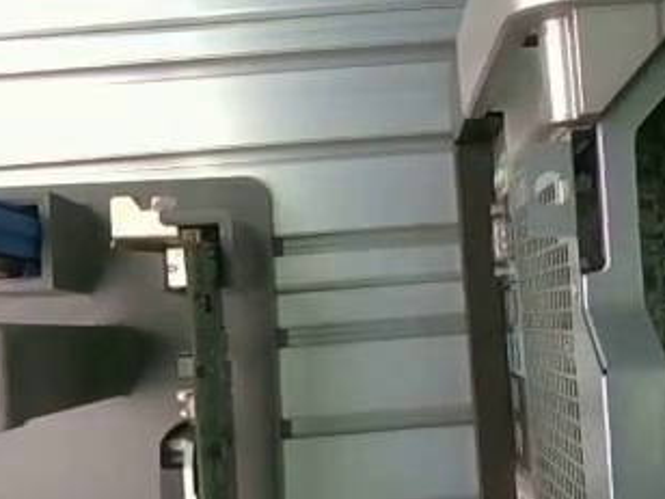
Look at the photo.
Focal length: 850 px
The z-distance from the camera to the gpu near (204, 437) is 295 millimeters.
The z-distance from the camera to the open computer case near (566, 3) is 207 millimeters.
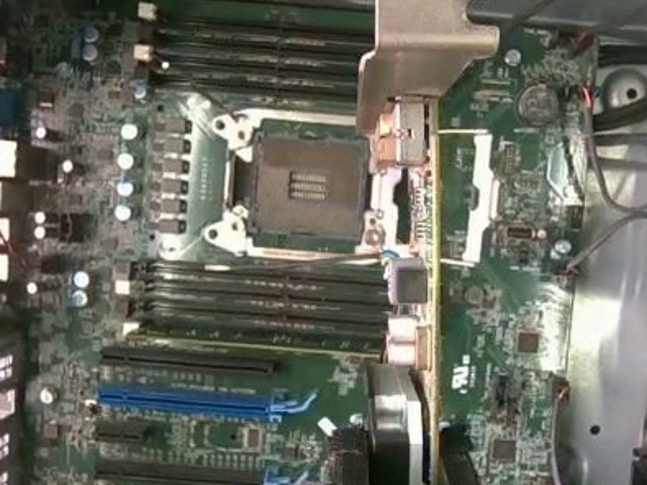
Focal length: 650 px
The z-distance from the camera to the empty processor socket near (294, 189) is 334 millimeters.
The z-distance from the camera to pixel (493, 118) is 328 millimeters.
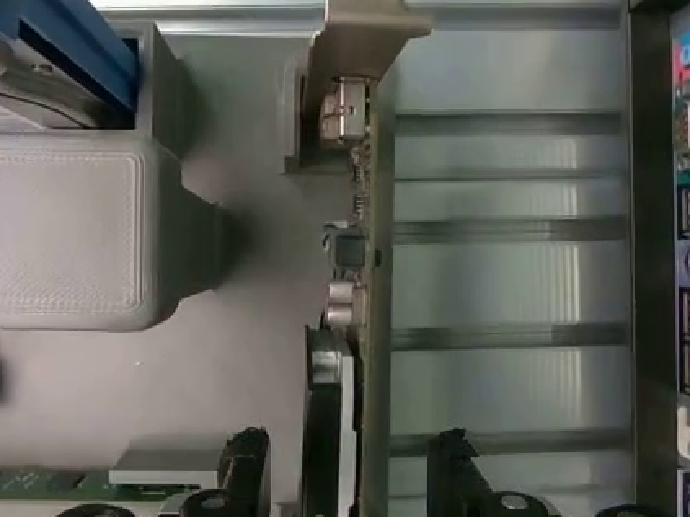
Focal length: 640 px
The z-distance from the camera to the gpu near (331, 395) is 157 millimeters.
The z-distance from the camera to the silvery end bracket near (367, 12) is 113 millimeters.
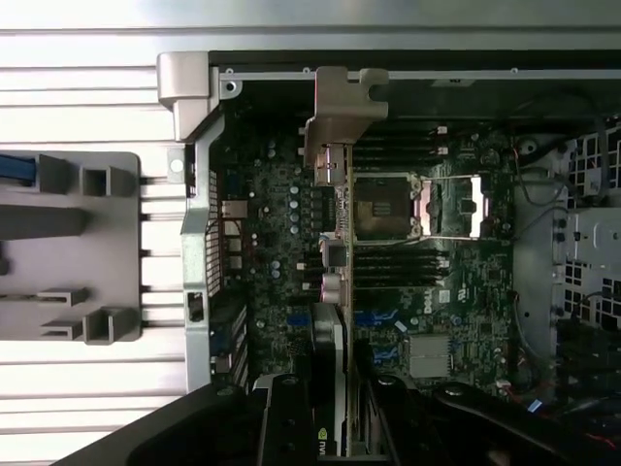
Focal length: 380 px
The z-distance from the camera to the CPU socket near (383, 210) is 400 millimeters.
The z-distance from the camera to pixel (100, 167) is 373 millimeters.
